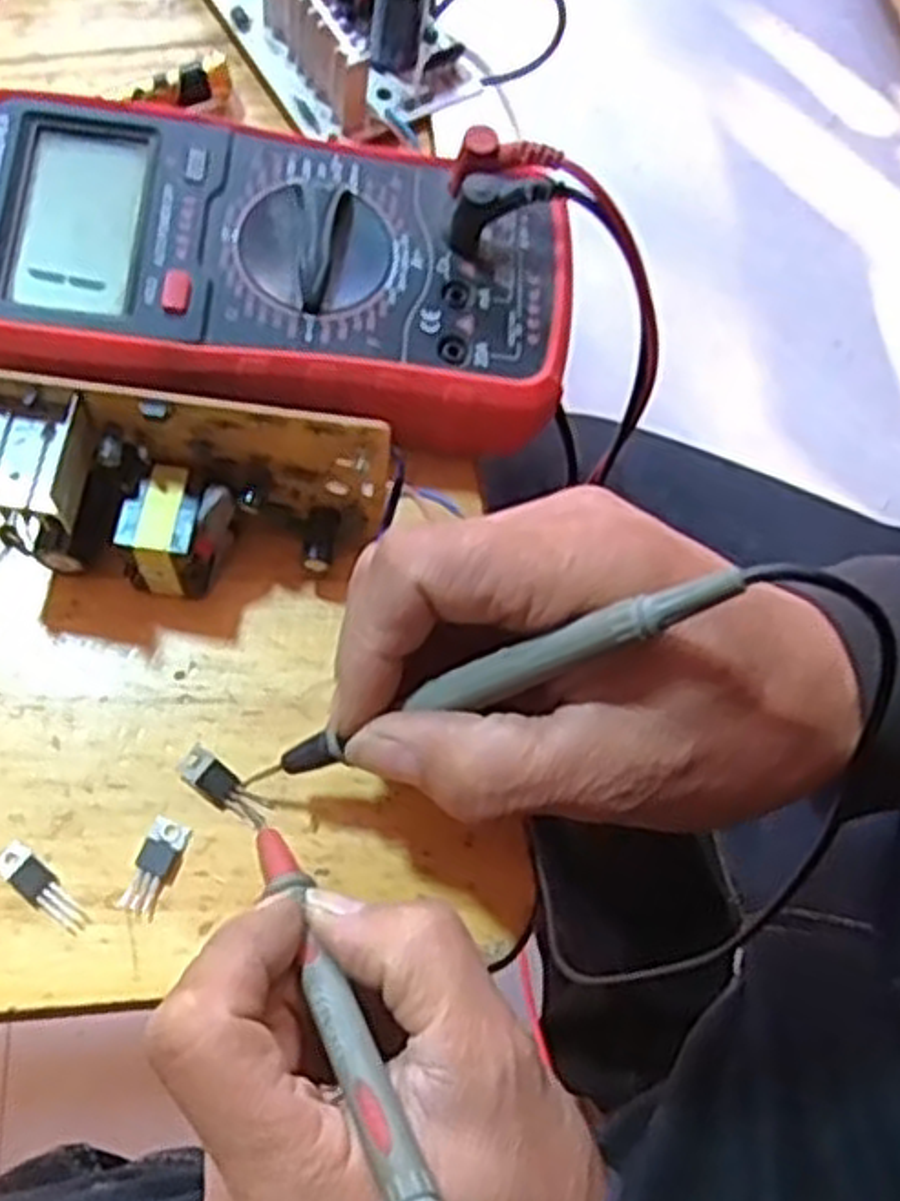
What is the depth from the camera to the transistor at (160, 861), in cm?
31.3
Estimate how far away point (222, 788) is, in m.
0.32
